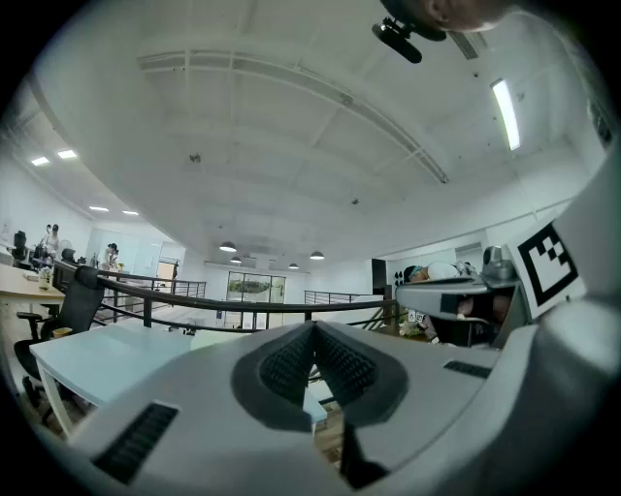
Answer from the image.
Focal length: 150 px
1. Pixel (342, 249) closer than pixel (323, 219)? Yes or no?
No
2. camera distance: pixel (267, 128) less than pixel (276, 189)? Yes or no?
Yes
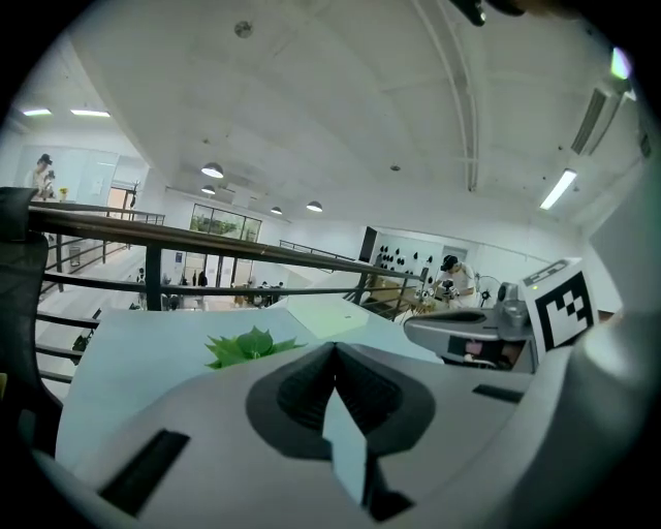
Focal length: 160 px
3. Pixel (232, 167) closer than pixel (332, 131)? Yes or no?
No
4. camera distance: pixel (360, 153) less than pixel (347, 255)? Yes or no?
Yes
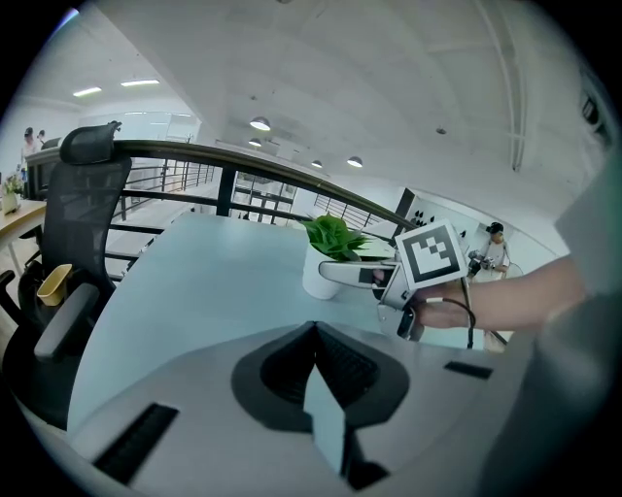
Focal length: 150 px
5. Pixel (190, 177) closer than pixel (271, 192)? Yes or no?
Yes
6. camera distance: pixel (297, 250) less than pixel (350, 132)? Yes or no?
Yes
